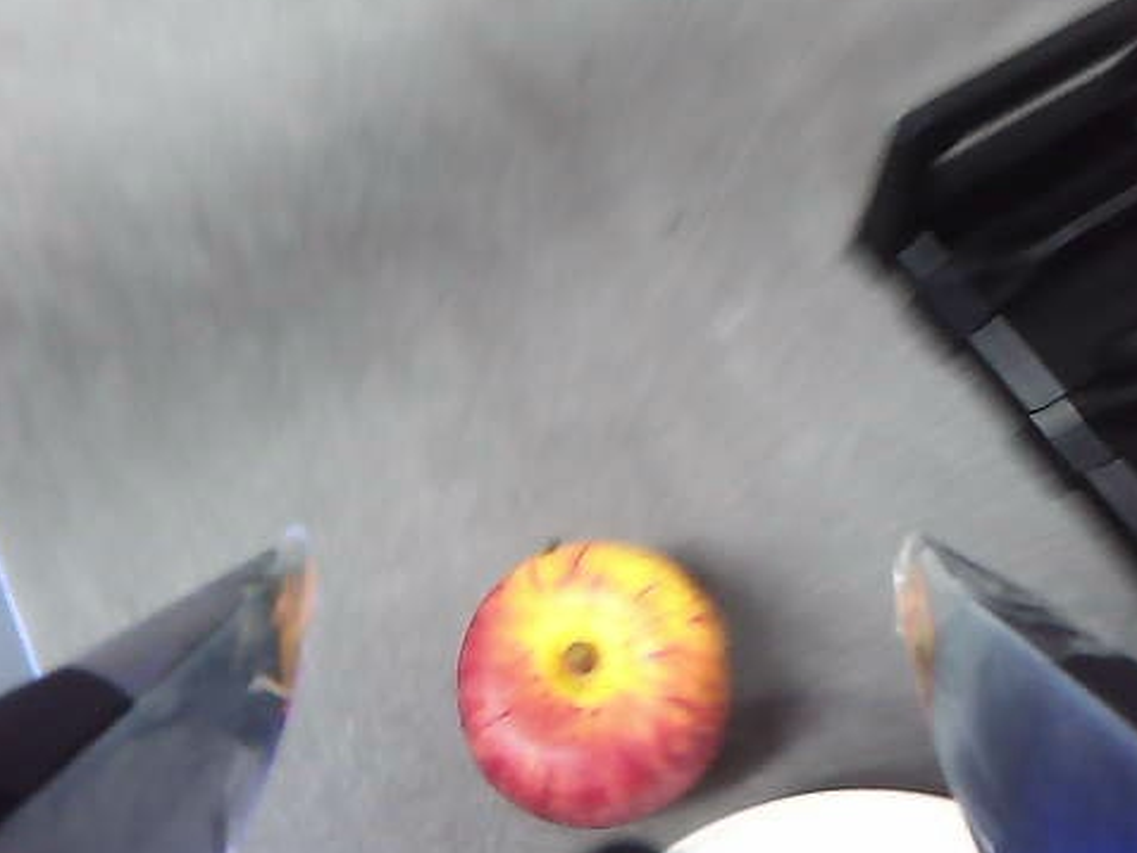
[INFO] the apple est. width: 0.066 meters
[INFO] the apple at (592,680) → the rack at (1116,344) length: 0.193 meters
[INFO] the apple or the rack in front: the apple
